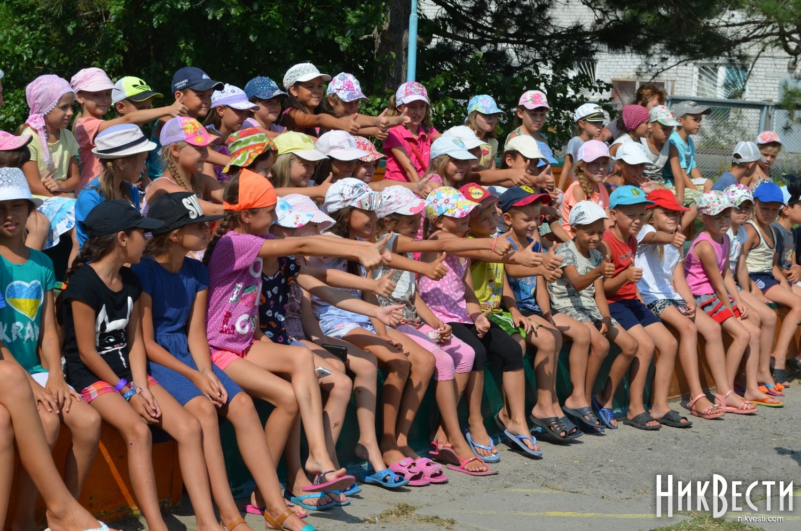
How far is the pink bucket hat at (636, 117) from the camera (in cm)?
903.1
